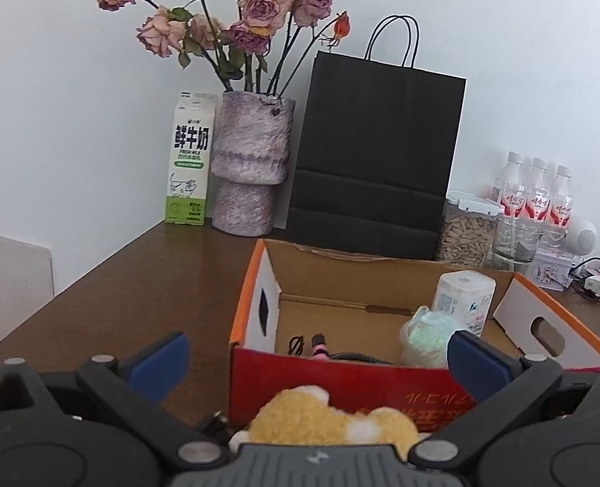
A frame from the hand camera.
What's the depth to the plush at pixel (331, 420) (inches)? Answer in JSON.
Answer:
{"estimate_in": 8.2}
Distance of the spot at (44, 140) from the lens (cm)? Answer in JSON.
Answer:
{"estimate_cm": 77.2}
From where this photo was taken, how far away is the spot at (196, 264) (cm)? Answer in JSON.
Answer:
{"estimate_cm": 54.2}
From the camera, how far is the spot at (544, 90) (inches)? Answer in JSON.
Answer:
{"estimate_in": 26.1}
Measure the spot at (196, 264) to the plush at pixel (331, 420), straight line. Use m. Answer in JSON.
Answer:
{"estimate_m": 0.376}
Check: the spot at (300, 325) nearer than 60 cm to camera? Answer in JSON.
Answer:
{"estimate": true}
